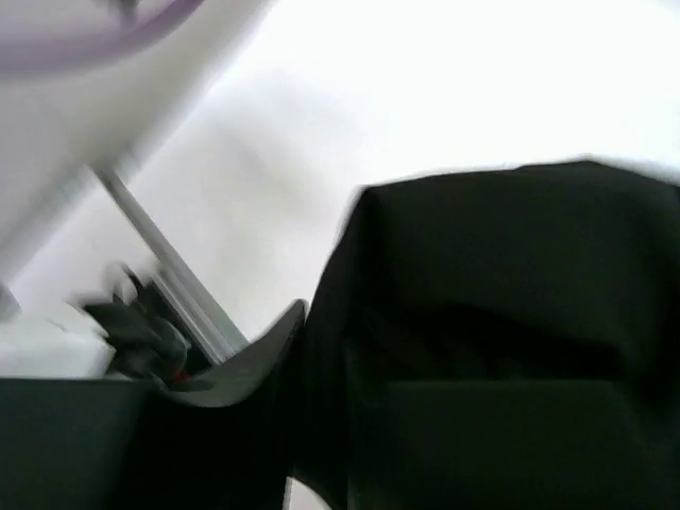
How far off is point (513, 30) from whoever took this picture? 496 millimeters.
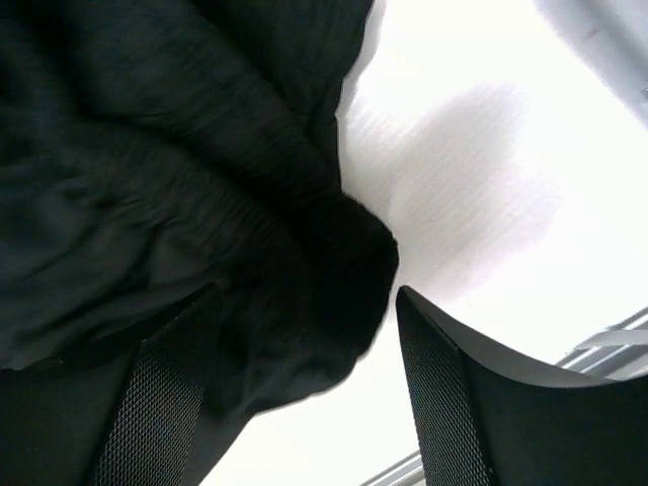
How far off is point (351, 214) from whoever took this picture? 153 millimeters.
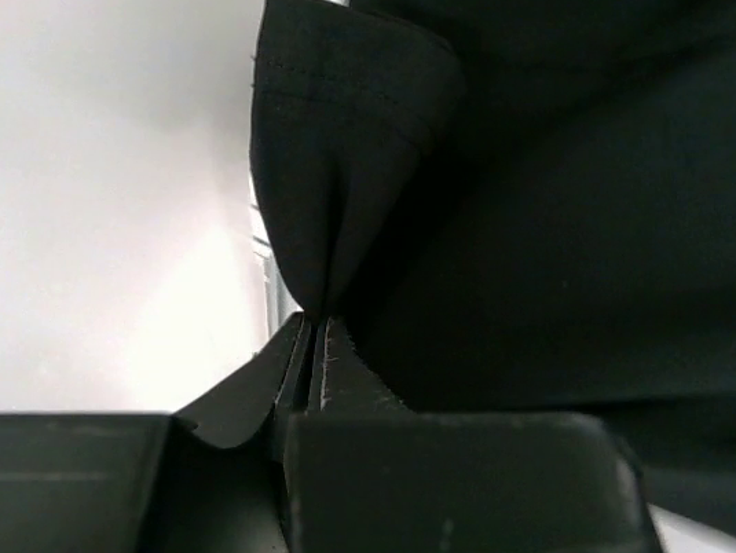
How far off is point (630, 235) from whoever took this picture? 216 millimeters.
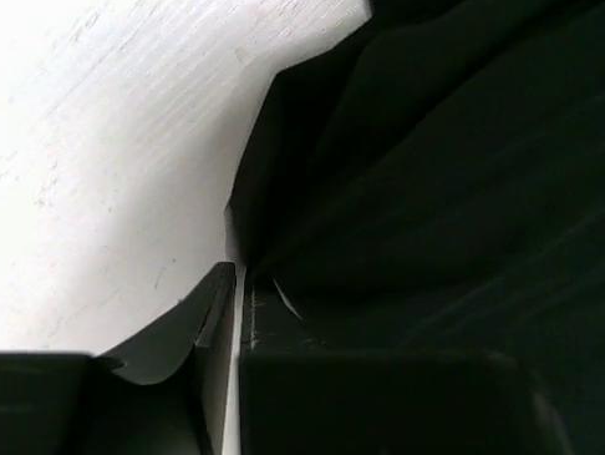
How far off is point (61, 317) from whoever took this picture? 194 millimeters.
